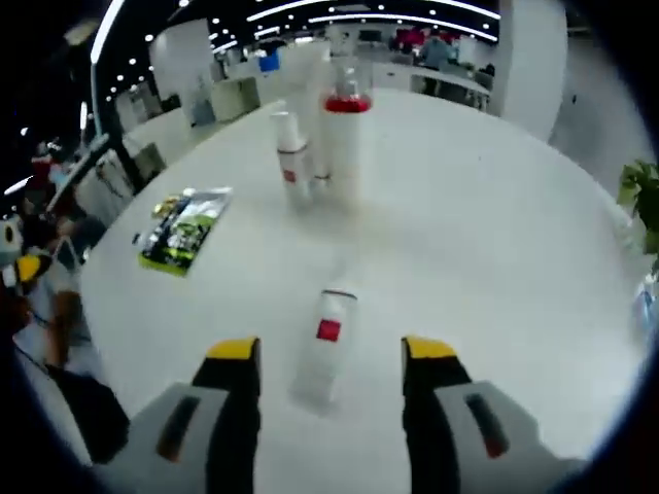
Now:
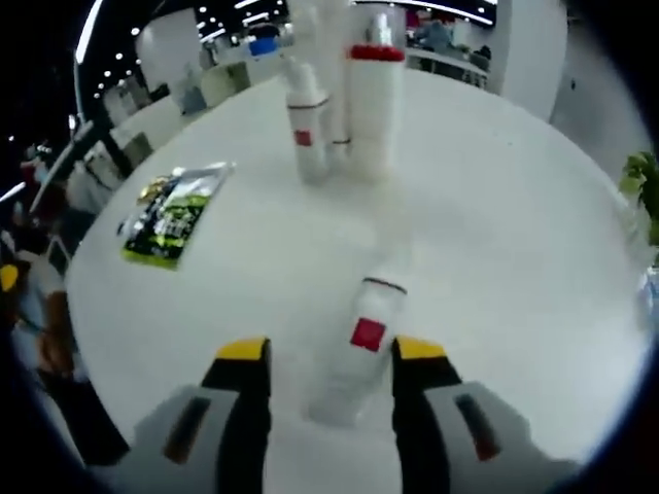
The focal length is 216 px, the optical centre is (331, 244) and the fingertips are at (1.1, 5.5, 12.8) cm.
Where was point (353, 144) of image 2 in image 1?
[331, 180]
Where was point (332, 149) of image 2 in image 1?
[314, 184]
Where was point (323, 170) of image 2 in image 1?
[308, 200]
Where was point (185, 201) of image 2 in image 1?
[195, 220]
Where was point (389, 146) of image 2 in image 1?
[361, 183]
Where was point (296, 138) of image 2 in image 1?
[284, 175]
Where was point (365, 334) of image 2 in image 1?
[326, 331]
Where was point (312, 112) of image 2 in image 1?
[295, 157]
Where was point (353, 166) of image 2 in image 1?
[333, 196]
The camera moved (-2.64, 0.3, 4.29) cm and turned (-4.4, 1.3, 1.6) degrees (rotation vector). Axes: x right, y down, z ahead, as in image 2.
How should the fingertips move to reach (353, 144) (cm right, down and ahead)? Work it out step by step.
Match in image 1: (331, 180)
Lens distortion: too large to triangulate
Depth ≈ 17.9 cm
Right of the camera ≈ 2.0 cm
Down from the camera ≈ -9.0 cm
From the fingertips = (right, down, depth) − fingertips = (2.0, -9.0, 17.9) − (1.1, 5.5, 12.8) = (0.9, -14.5, 5.1) cm
Is that point where the fingertips would close? no
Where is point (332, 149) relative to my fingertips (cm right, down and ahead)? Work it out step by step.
Match in image 1: (314, 184)
Lens distortion: small
Without the rotation = (314, 184) rotated by (4.4, -1.3, -1.6) degrees = (307, 166)
Parallax in x = 307 − 332 = -25 px
Pixels from centre = 307 − 331 = -24 px
Depth = (focal length × move right − pixels from centre × move ahead) / parallax = (216 × (-2.64) − (-24) × 4.29) / (-25) = (-570.24 − (-102.96)) / (-25) = -467.28 / (-25) = 18.7 cm
Right of the camera ≈ 0.1 cm
Down from the camera ≈ -8.8 cm
From the fingertips = (right, down, depth) − fingertips = (0.1, -8.8, 18.7) − (1.1, 5.5, 12.8) = (-1.0, -14.3, 5.9) cm
Is that point where the fingertips would close? no
